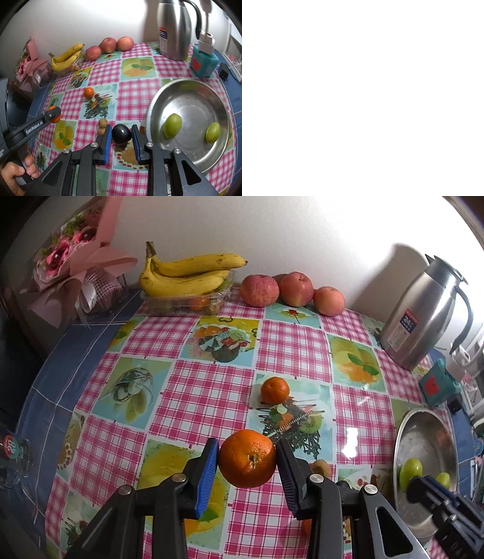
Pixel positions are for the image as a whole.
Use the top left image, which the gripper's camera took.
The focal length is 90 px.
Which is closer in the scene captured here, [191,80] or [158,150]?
[158,150]

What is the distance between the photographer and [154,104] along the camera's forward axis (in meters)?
0.191

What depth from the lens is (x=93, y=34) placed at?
35.1 cm

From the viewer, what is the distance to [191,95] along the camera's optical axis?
0.647 ft

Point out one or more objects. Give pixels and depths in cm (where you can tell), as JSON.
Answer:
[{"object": "teal box", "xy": [204, 63]}, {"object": "steel bowl", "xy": [196, 90], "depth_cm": 18.7}, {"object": "dark plum", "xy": [121, 134], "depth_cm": 11.7}]

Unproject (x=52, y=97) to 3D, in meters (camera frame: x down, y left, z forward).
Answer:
(-0.033, 0.343, 0.374)

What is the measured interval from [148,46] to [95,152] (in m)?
0.440

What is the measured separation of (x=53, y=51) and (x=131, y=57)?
0.499 m

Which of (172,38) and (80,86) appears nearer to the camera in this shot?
(172,38)

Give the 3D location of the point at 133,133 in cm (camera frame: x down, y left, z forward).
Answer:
(3.4, -1.5, 9.9)

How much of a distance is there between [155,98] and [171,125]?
71mm

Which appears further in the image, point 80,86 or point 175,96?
point 80,86

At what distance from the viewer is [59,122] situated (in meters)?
0.284

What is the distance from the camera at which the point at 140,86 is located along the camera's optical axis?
260 mm

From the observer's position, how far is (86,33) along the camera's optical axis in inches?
13.42

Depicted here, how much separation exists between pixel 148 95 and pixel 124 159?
0.174 m

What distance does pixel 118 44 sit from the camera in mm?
349

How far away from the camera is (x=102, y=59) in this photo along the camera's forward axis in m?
0.385
